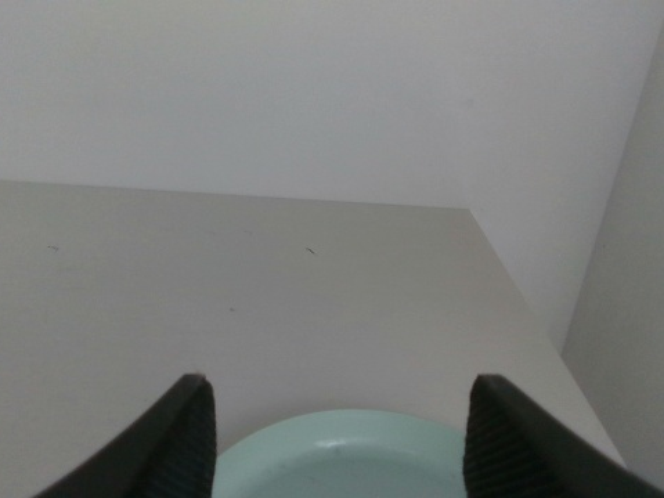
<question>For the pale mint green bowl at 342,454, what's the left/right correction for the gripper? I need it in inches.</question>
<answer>Something like 0.4in to the right.</answer>
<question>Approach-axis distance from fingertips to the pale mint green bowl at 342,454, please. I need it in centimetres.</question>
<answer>The pale mint green bowl at 342,454: 17.2cm.</answer>
